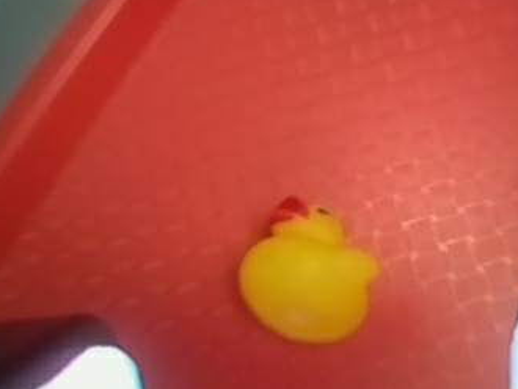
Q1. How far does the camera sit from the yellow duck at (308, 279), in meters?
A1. 0.118 m

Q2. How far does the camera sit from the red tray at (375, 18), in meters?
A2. 0.159 m

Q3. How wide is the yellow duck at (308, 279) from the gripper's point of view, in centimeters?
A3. 3.1 cm

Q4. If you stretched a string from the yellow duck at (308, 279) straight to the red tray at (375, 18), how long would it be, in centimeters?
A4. 8.4 cm

